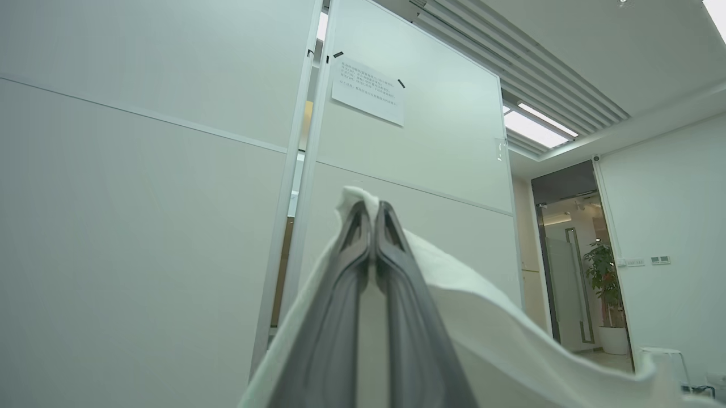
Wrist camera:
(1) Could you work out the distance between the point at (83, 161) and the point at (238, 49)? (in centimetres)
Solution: 50 centimetres
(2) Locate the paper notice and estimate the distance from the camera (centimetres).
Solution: (368, 90), 103 centimetres
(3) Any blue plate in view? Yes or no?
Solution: no
